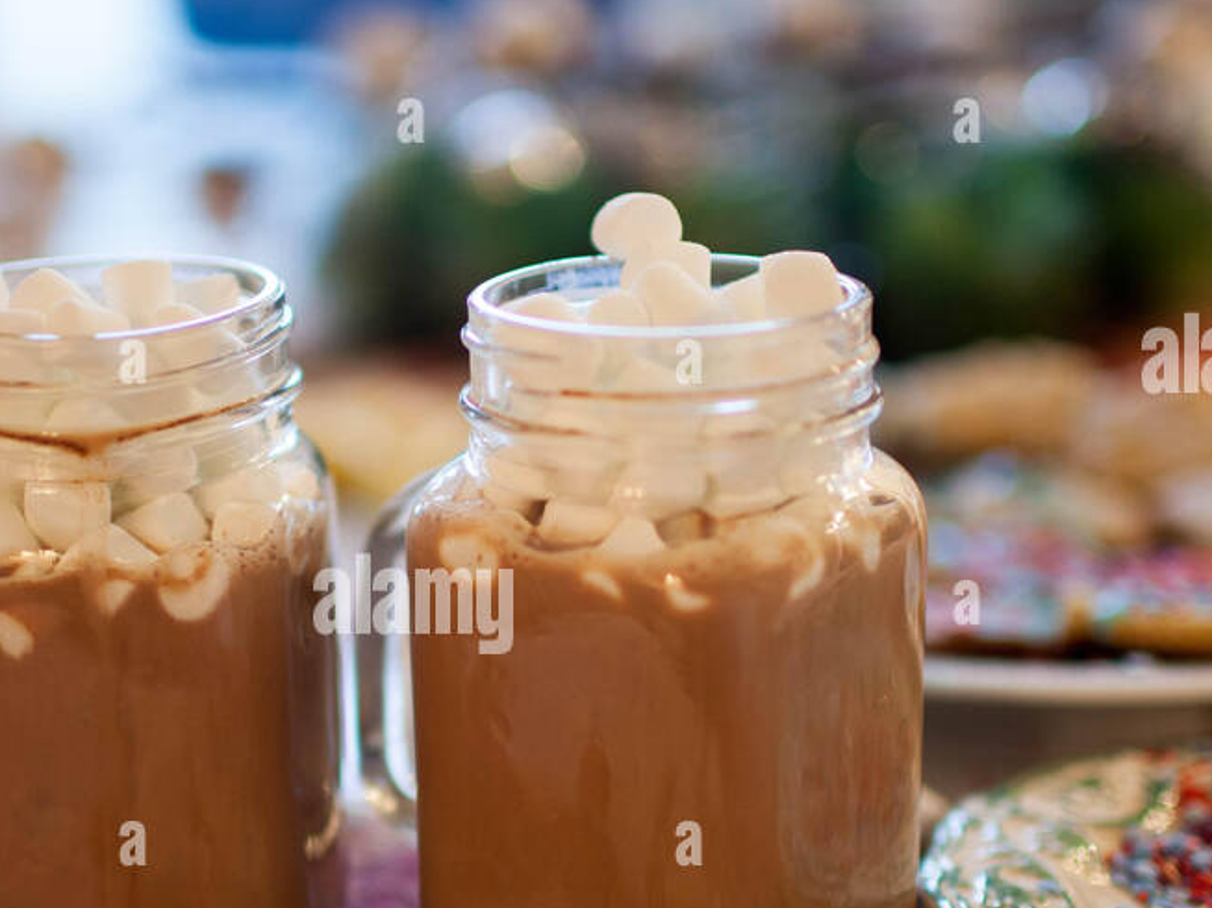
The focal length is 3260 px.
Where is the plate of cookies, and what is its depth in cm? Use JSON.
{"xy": [1205, 532], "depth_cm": 86.5}
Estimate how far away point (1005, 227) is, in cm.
105.7
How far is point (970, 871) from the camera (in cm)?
65.8
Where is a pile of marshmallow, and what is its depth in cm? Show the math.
Position in the image: (647, 458)
Edge pixels: (508, 371), (836, 449)
Size in pixels = √((836 - 508)² + (449 - 371)²) = 337 px
Real size ≈ 6.3 cm
Depth = focal length × real size / size in pixels = 3260 × 6.3 / 337 = 60.9 cm
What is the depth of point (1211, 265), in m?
1.09
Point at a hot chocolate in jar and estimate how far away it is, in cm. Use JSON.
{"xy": [662, 658], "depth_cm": 60.1}
